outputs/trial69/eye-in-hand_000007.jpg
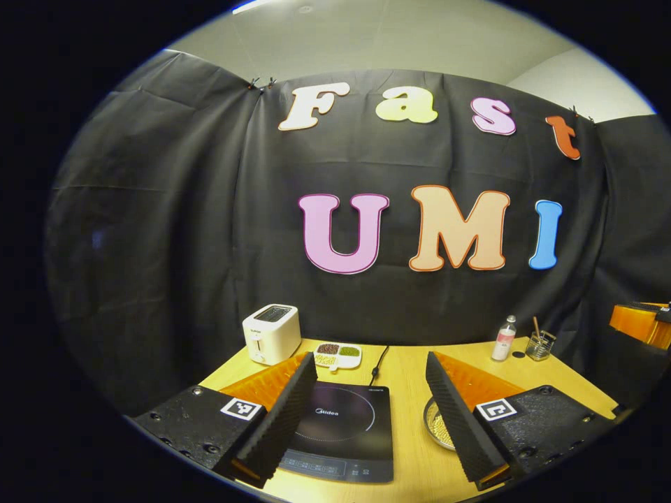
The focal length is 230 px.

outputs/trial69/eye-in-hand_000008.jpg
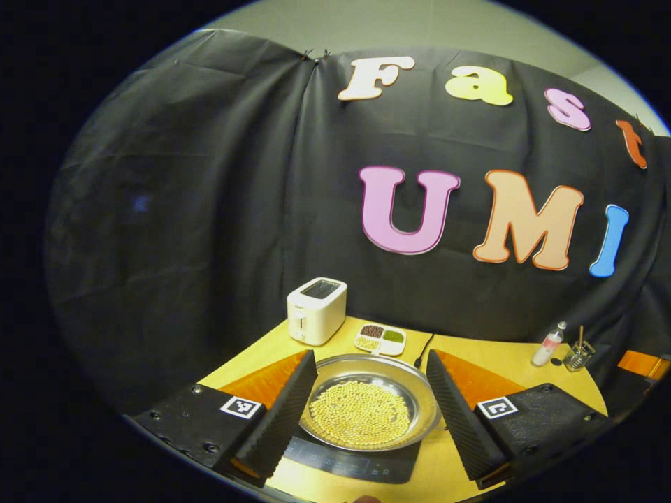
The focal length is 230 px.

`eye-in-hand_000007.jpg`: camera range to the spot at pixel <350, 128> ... 0.697 meters
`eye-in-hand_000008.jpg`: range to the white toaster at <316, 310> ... 0.554 meters
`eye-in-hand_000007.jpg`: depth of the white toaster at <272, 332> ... 0.559 meters
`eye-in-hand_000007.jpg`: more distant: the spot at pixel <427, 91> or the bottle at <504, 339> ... The spot at pixel <427, 91>
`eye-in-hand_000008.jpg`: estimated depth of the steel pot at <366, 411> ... 0.313 meters
